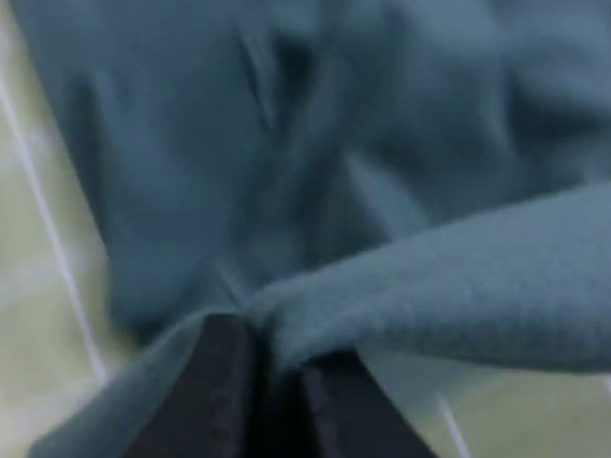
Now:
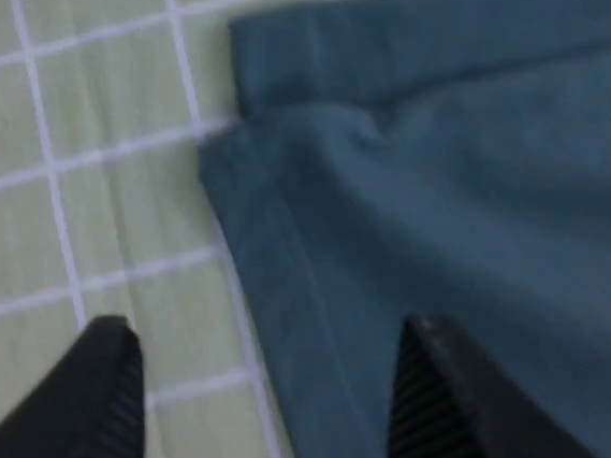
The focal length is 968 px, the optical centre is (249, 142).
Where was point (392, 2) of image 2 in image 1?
out of view
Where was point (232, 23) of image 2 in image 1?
out of view
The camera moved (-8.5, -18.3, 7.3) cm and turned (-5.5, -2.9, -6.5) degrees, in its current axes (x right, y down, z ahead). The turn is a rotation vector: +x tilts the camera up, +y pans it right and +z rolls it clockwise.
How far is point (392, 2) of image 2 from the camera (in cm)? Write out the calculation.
Match in image 1: out of view, so can't triangulate
Depth ≈ 28.9 cm
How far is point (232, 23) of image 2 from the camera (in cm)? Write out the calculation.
Match in image 1: out of view, so can't triangulate
Depth ≈ 29.3 cm
